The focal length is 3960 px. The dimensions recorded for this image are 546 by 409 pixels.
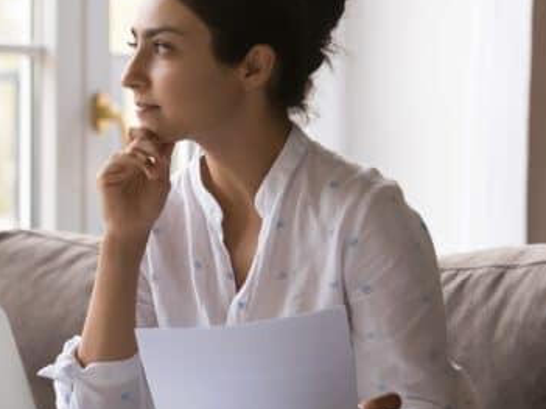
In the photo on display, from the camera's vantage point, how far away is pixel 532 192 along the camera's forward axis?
6.97m

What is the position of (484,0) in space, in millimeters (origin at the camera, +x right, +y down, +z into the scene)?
(384, -370, 7194)

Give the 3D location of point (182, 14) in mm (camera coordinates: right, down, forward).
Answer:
(-98, -206, 4291)

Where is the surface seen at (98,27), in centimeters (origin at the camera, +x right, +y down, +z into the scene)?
(-32, -32, 719)

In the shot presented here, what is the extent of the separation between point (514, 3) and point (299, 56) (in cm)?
278

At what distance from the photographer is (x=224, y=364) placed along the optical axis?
11.9ft

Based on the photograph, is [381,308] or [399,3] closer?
[381,308]

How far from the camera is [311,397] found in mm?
3639

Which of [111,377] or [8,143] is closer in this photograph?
[111,377]

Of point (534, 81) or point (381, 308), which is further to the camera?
point (534, 81)

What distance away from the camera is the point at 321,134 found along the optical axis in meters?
7.94

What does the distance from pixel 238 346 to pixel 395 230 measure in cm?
55

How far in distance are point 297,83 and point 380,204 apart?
0.29 m

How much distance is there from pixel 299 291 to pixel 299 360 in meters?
0.59

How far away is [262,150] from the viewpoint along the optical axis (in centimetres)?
436

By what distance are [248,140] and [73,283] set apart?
125 centimetres

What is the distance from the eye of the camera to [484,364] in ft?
16.4

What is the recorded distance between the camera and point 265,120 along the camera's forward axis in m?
4.37

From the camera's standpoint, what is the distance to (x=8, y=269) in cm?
572

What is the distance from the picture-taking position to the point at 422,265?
13.4ft

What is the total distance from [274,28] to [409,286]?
0.43 meters
